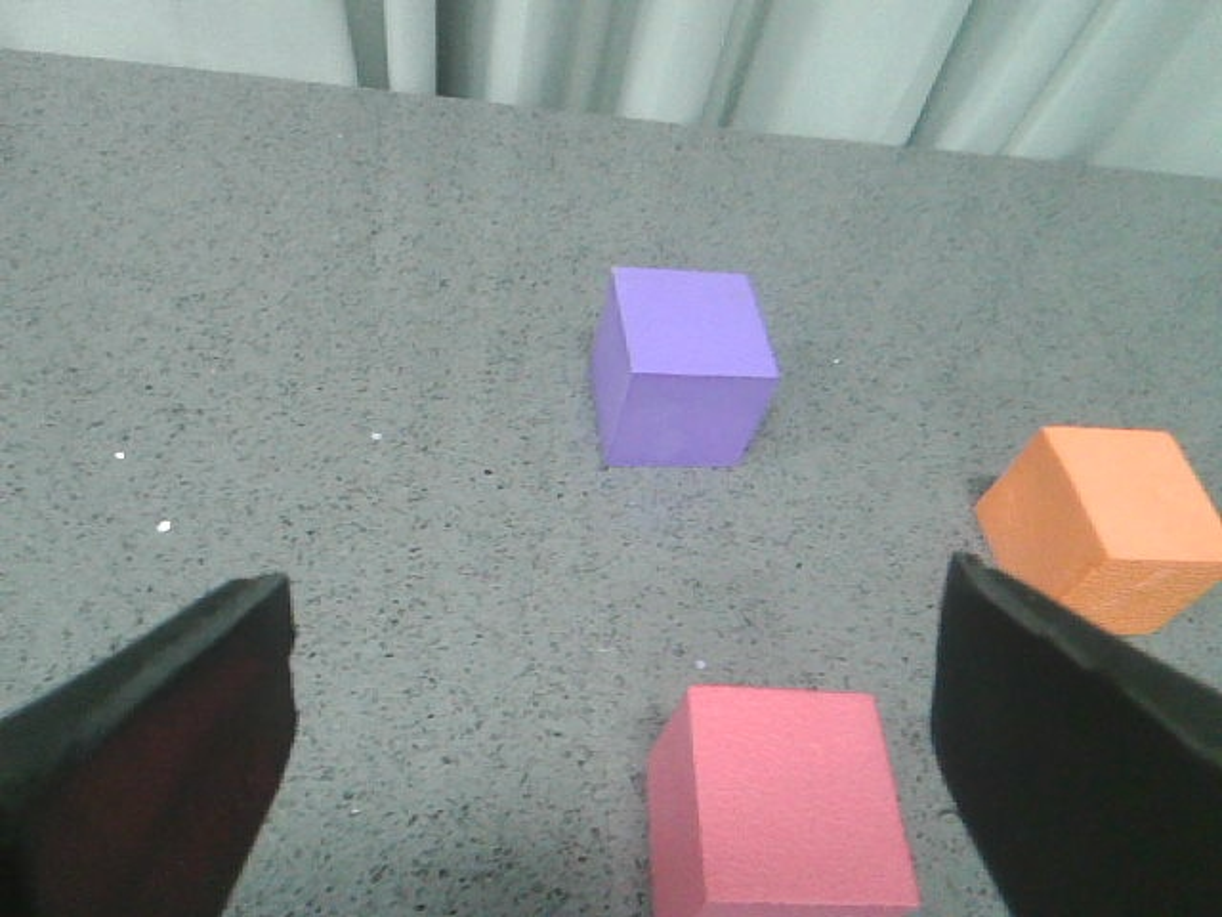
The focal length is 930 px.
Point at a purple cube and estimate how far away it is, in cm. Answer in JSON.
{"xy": [684, 373], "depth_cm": 36.1}
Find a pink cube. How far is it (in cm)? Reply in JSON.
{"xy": [774, 807], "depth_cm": 25.9}
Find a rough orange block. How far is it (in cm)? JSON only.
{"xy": [1100, 516], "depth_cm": 35.0}
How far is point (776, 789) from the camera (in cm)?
26.3
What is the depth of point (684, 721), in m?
0.277
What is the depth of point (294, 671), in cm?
31.9
